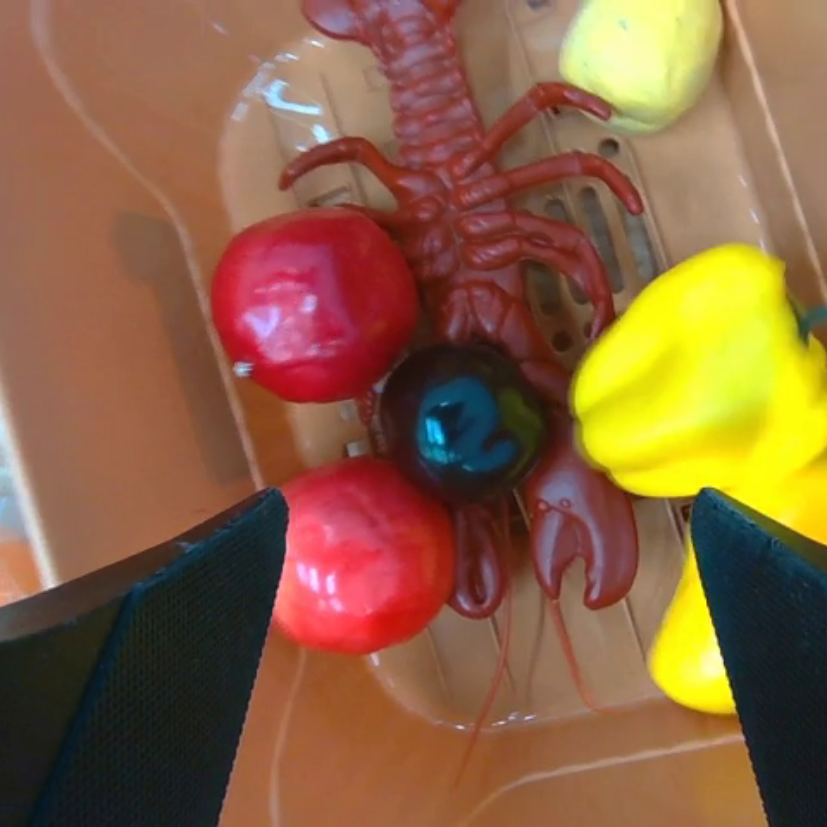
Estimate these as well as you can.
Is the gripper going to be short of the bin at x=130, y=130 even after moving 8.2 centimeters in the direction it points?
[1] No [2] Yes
2
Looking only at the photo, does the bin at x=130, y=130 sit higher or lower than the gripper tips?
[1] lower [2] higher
2
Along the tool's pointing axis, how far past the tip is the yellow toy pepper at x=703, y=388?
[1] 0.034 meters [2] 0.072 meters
2
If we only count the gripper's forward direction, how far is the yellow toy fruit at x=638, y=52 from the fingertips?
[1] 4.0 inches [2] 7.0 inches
2
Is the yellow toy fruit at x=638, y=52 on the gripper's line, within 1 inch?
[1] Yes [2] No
2
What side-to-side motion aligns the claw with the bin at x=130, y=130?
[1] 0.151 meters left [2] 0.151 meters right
1
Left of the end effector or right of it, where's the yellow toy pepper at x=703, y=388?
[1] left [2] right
2
